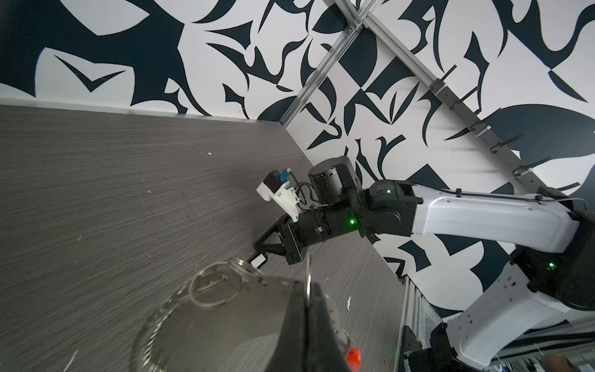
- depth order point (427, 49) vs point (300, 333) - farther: Point (427, 49).
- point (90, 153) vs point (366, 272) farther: Point (366, 272).
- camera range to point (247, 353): 30 cm.
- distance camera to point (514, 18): 53 cm.
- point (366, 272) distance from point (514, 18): 73 cm.
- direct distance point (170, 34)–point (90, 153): 24 cm.
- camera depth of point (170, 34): 39 cm.
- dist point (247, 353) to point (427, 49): 81 cm.
